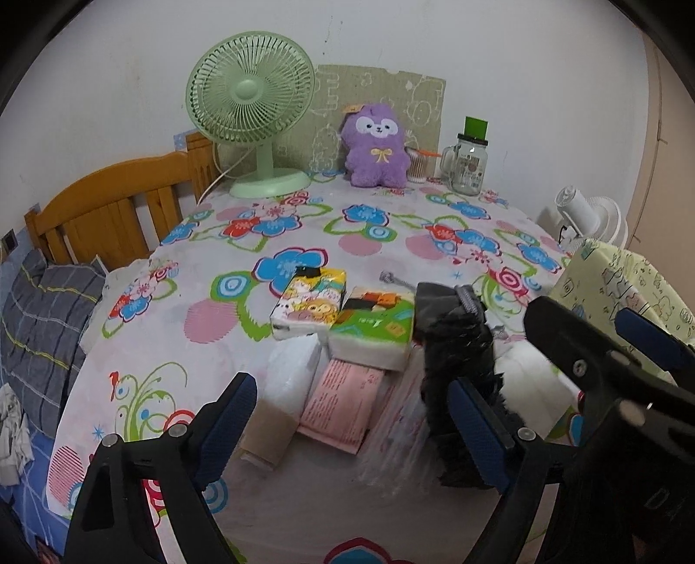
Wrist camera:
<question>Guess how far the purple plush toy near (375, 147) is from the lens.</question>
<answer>I'd say 480 millimetres.</answer>
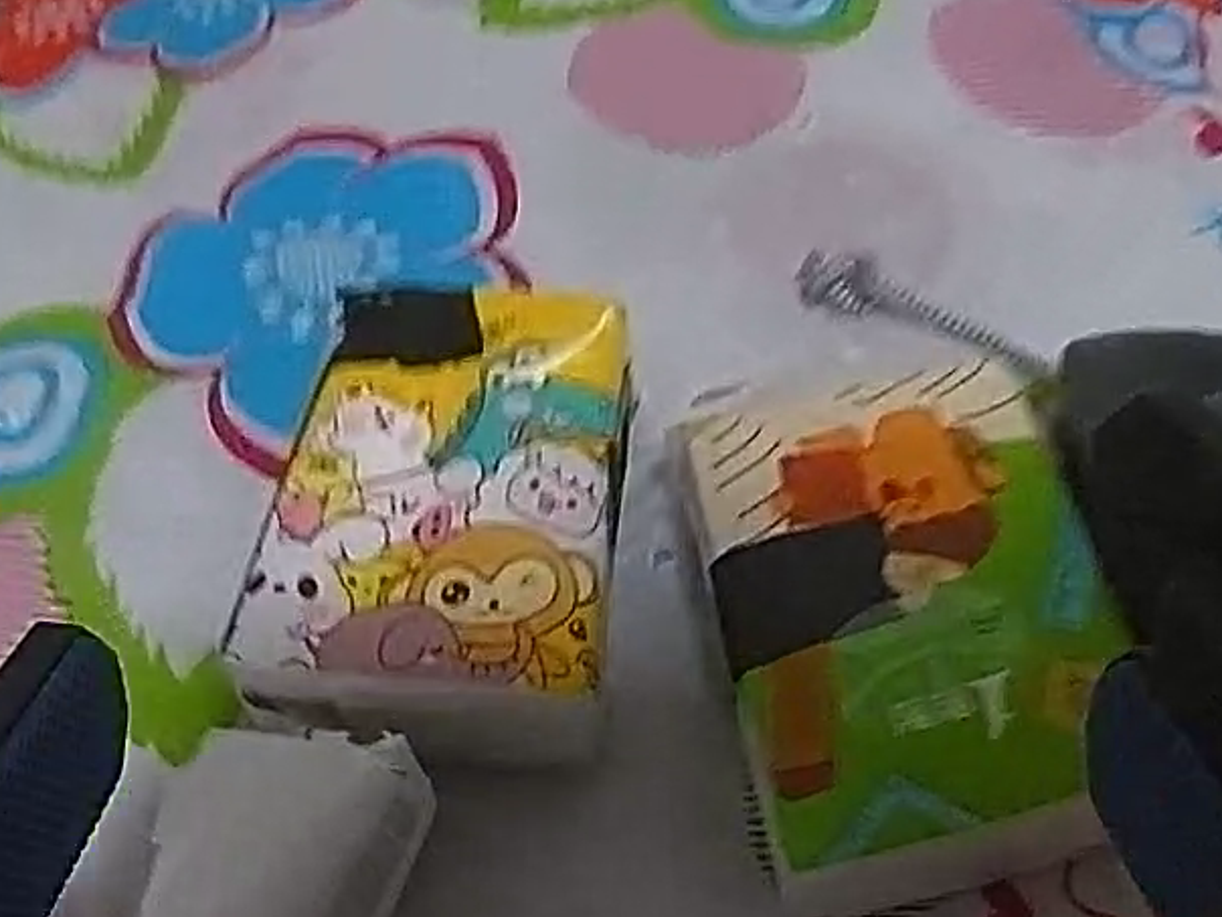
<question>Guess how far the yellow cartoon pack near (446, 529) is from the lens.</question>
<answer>I'd say 171 millimetres.</answer>
